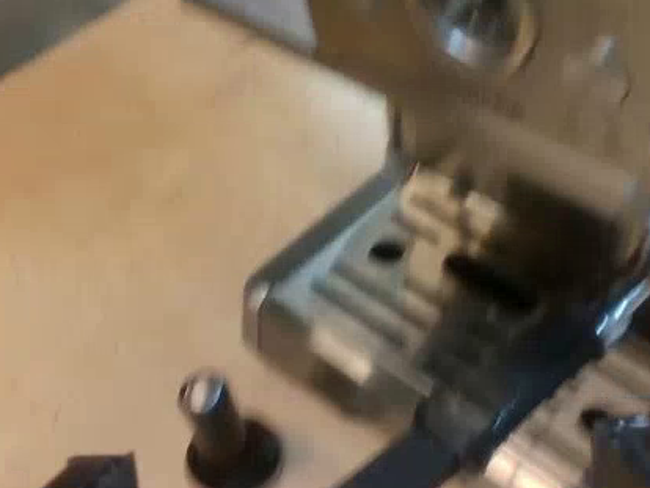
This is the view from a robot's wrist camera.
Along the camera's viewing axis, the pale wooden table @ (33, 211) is 66.1 centimetres out.
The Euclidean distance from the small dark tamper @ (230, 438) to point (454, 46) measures 25.3 centimetres.
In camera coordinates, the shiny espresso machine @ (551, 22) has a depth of 24.8 centimetres.
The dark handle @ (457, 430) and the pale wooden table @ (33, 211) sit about 43.5 centimetres from each other.
